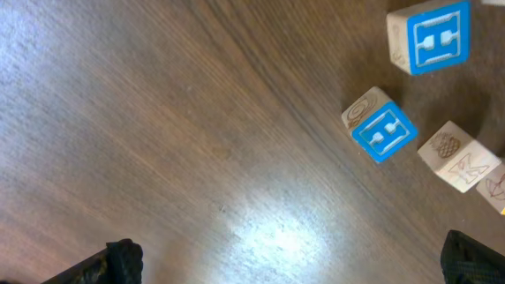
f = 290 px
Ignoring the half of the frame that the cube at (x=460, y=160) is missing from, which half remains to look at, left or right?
Right.
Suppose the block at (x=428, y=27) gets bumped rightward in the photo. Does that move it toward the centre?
No.
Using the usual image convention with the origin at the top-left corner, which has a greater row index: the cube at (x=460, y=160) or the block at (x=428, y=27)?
The cube.
